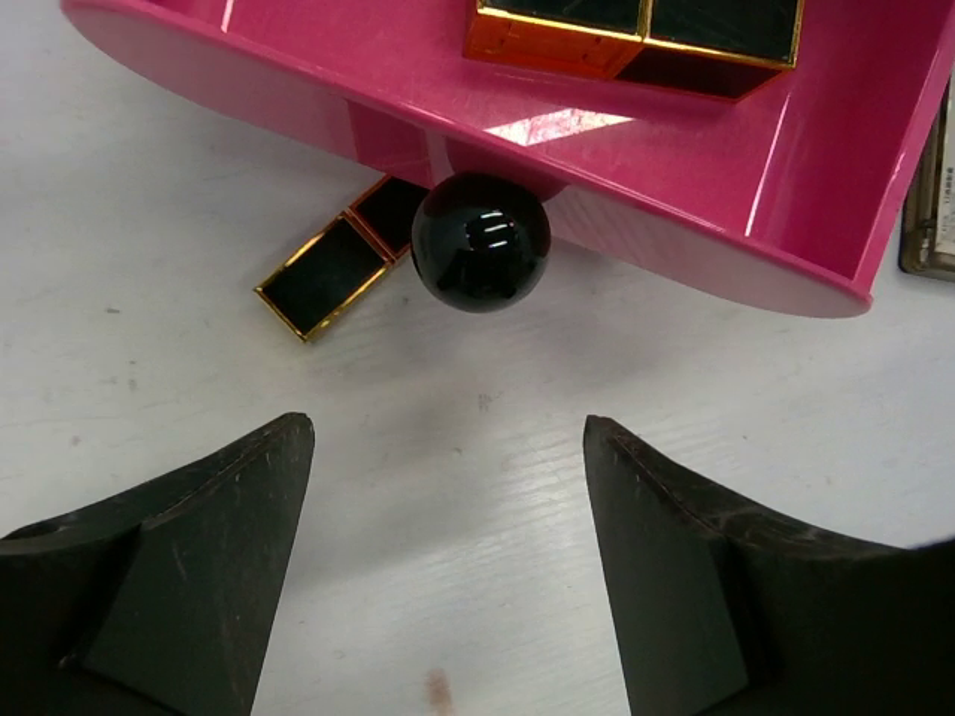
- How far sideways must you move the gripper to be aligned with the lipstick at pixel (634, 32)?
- 4 cm right.
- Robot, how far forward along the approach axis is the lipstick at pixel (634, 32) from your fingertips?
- About 6 cm along the axis.
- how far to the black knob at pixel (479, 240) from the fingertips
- The fingertips are 5 cm from the black knob at pixel (479, 240).
